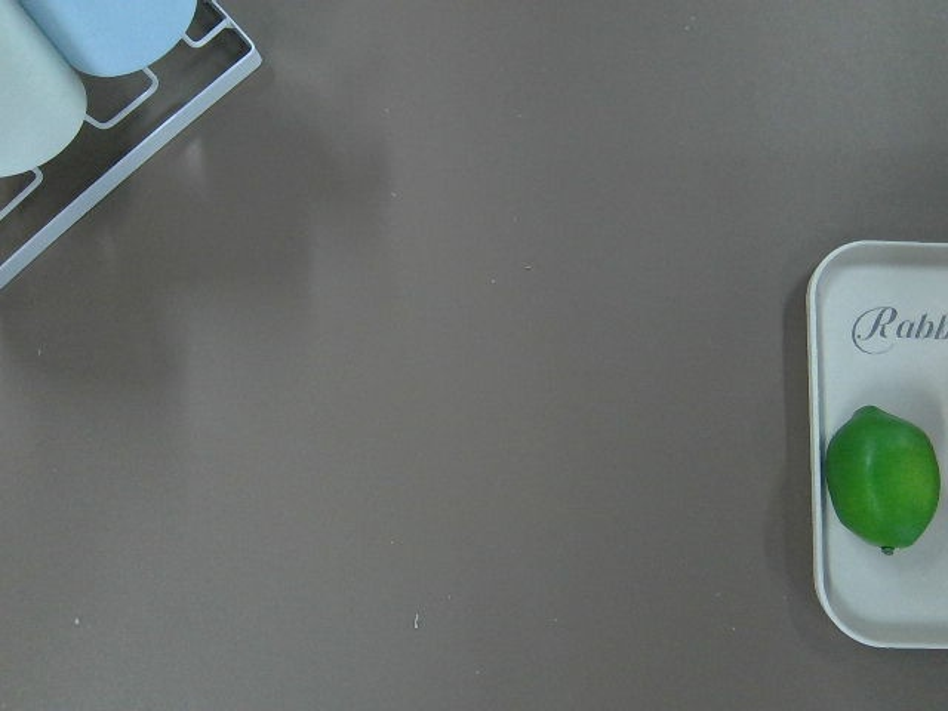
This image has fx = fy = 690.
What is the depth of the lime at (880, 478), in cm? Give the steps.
Real size ≈ 6.0 cm
Edges: (849, 527), (916, 426)
Size in the image = √((916 - 849)² + (527 - 426)²) = 121 px
Depth = focal length · real size / size in the image = 690 · 6.0 / 121 = 34.2 cm
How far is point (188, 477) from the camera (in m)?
0.387
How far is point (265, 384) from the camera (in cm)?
39.3
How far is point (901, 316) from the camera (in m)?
0.394
